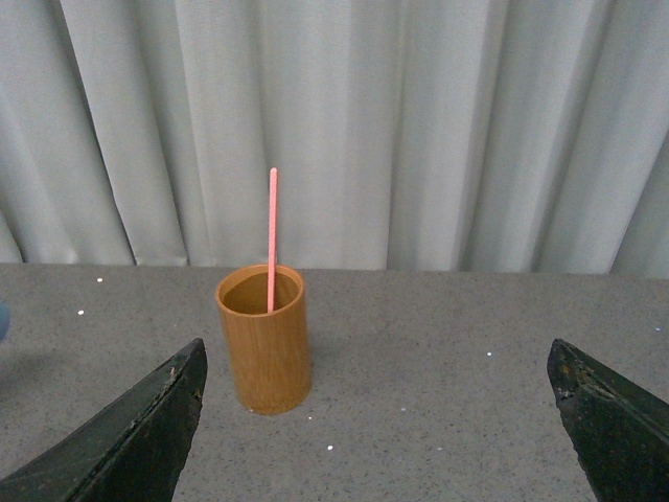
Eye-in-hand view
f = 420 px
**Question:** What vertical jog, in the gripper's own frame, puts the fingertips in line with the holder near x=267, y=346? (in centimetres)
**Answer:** 18.4 down

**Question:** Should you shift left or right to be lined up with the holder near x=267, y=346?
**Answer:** left

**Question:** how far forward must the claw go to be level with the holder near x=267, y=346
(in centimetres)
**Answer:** 20.3

